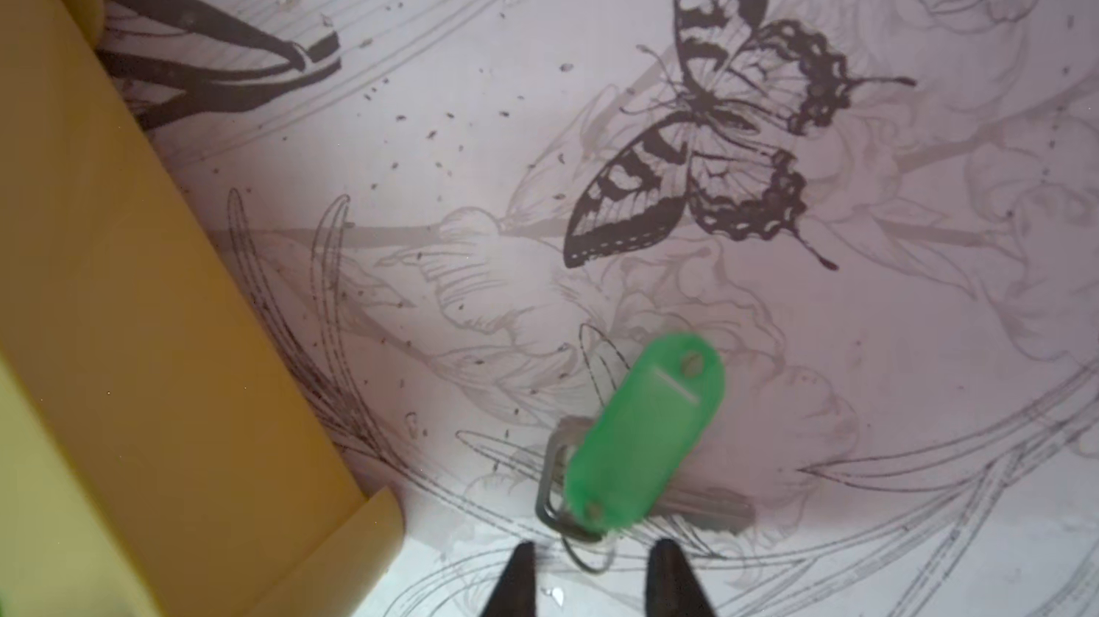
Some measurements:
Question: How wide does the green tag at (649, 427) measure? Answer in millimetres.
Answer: The green tag at (649, 427): about 21 millimetres.

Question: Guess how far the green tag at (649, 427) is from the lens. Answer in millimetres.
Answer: Somewhere near 114 millimetres.

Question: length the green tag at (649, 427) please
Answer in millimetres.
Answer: Around 50 millimetres long.

